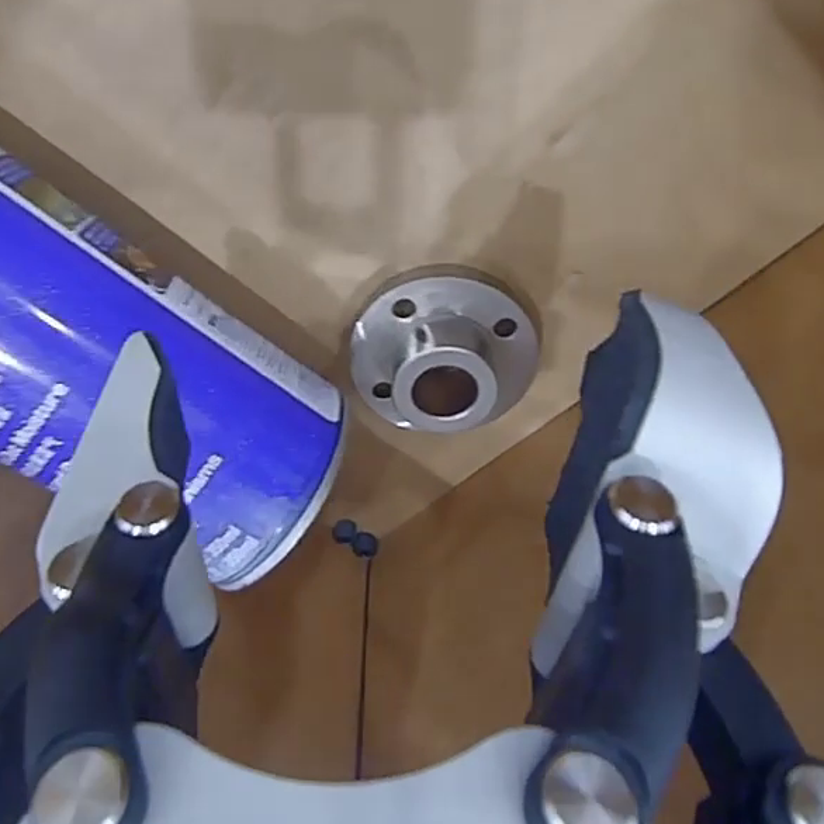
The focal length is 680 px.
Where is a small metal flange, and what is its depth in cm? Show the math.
Location: (445, 362)
Endpoints: (346, 350), (540, 350)
Size in the image = 540 - 346 = 194 px
Actual size ≈ 5.6 cm
Distance from the camera = focal length * actual size / size in the image = 680 * 5.6 / 194 = 19.6 cm
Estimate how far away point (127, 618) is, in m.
0.074
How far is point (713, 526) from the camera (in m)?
0.079
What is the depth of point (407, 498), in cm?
24.1
